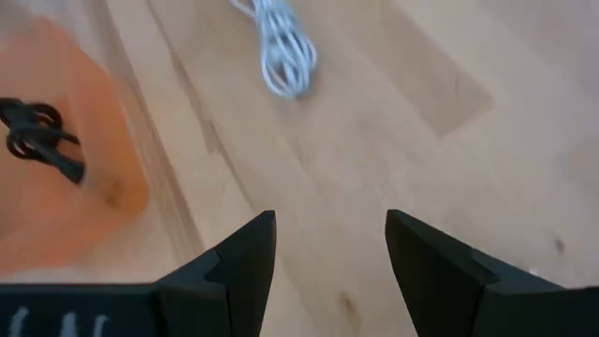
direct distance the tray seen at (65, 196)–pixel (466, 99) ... 33.5 cm
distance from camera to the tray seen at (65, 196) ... 26.2 cm
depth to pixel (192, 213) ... 23.1 cm
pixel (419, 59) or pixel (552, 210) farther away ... pixel (419, 59)
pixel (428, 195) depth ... 19.6 cm
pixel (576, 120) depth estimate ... 18.9 cm
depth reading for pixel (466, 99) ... 20.9 cm
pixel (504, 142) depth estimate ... 19.5 cm
